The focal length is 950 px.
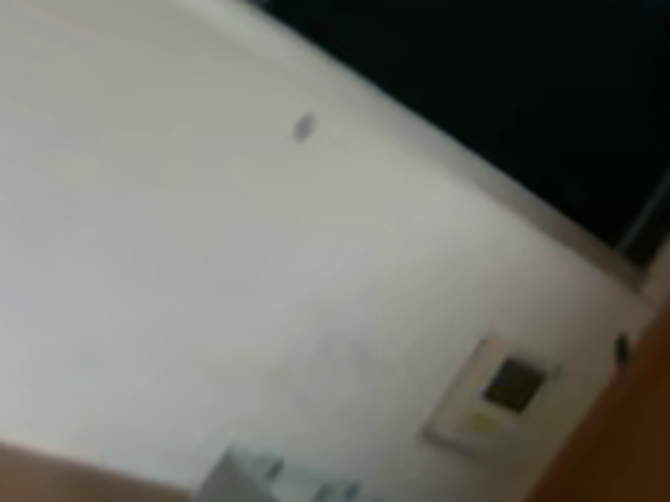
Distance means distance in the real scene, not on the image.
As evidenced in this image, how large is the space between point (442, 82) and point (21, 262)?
41.8 cm

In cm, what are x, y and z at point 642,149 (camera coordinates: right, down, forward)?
(31.2, -10.5, 110.6)

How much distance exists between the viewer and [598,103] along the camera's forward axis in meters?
1.03

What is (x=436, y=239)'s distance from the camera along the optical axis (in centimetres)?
91.6

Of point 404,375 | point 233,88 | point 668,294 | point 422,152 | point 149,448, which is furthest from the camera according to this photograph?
point 668,294

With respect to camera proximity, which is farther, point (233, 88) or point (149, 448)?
point (149, 448)

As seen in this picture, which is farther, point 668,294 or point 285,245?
point 668,294

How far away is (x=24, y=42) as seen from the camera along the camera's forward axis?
1.992 feet

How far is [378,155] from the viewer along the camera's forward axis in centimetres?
83.4

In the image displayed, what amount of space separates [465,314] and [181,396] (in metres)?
0.32

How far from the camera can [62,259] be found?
682 mm

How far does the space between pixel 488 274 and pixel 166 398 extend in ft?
1.16

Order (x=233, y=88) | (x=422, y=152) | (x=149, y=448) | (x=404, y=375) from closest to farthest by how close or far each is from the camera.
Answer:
(x=233, y=88) < (x=149, y=448) < (x=422, y=152) < (x=404, y=375)

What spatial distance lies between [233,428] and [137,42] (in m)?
0.37

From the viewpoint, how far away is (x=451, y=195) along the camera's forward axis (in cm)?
90.6

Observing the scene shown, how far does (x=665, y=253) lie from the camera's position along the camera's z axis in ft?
3.92

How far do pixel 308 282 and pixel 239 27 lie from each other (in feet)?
0.77

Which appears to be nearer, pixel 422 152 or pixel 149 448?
pixel 149 448

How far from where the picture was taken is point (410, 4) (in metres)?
0.83

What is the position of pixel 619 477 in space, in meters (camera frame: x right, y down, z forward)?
(0.306, 0.254, 1.137)

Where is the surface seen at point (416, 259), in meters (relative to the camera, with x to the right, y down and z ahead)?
(0.069, 0.009, 0.911)

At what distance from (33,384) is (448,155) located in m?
0.43

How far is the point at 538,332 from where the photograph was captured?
1063mm
